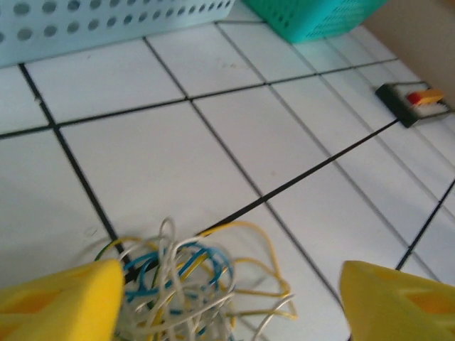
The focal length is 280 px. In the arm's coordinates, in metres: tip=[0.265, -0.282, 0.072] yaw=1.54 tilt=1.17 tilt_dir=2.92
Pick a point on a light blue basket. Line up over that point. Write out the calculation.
Light blue basket: pixel (38, 28)
Going straight down, the gripper lands at: (183, 307)
Gap right in the image ≈ -0.111 m
Gap up in the image ≈ 0.139 m
Image right, in the arm's axes = (cos(yaw), sin(yaw)) = (cos(1.54), sin(1.54)) = (0.031, 1.000)
Image up, in the arm's axes = (-sin(yaw), cos(yaw)) = (-1.000, 0.031)
Move = gap right × image right + gap up × image up = -0.111 × (0.031, 1.000) + 0.139 × (-1.000, 0.031) = (-0.142, -0.107) m
Goal = tip + move = (0.265, -0.282) + (-0.142, -0.107) = (0.123, -0.389) m
Length of the move = √((-0.142)² + (-0.107)²) = 0.178 m
Lined up before moving (within 0.02 m)? 0.178 ≥ 0.02, so no
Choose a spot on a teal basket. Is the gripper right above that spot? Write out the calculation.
Teal basket: pixel (299, 20)
Going straight down, the gripper lands at: (183, 307)
Gap right in the image ≈ 0.099 m
Gap up in the image ≈ 0.316 m
Image right, in the arm's axes = (cos(yaw), sin(yaw)) = (cos(1.54), sin(1.54)) = (0.031, 1.000)
Image up, in the arm's axes = (-sin(yaw), cos(yaw)) = (-1.000, 0.031)
Move = gap right × image right + gap up × image up = 0.099 × (0.031, 1.000) + 0.316 × (-1.000, 0.031) = (-0.313, 0.109) m
Goal = tip + move = (0.265, -0.282) + (-0.313, 0.109) = (-0.048, -0.173) m
Length of the move = √((-0.313)² + 0.109²) = 0.331 m
Lined up (within 0.02 m)? 0.331 ≥ 0.02, so no
